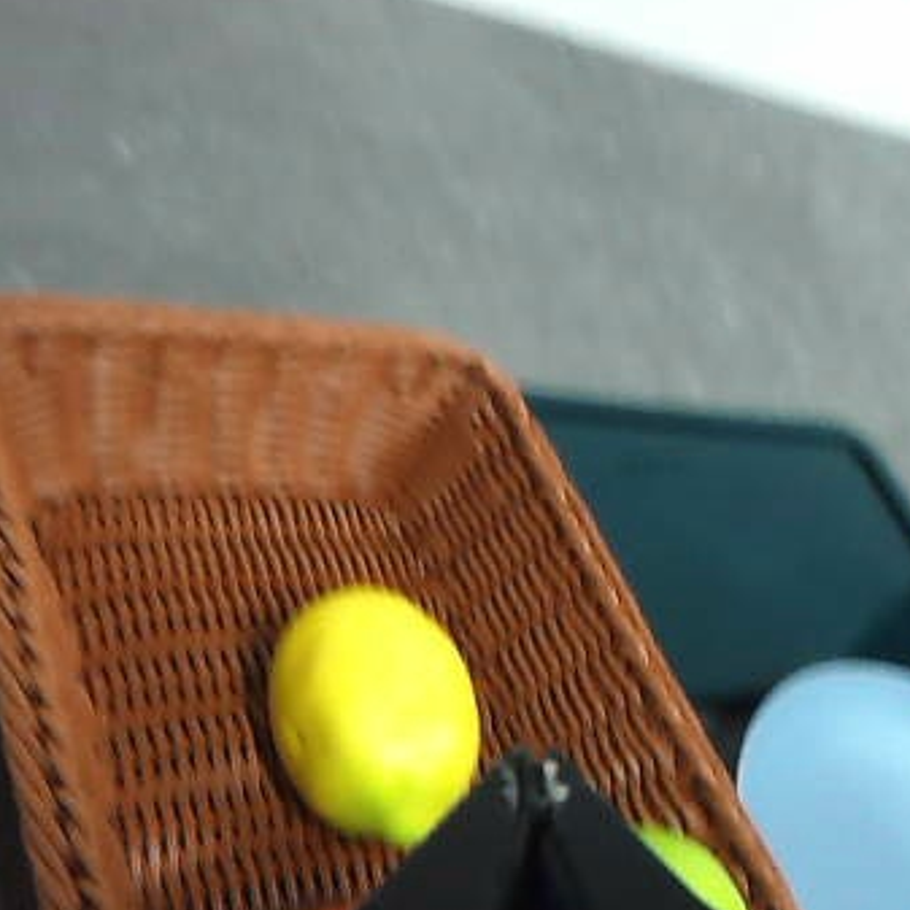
**Question:** Forward gap along the approach axis between gripper tips and the lemon located at x=373, y=714 in centimeters? A rough figure will do. Leave out the unit.
**Answer:** 17

**Question:** Which way, and how far, should the hand shift sideways to be centered on the lemon located at x=373, y=714 in centimeters? A rough figure will do.
**Answer:** left by 4

**Question:** How far in the gripper's pointing direction does the wicker basket located at x=58, y=517 lie beyond the fingertips in centimeters? A rough figure will do. Leave out the unit.
**Answer:** 24

**Question:** Which way should I jog the tool to line it up with the wicker basket located at x=58, y=517, left or right?
**Answer:** left

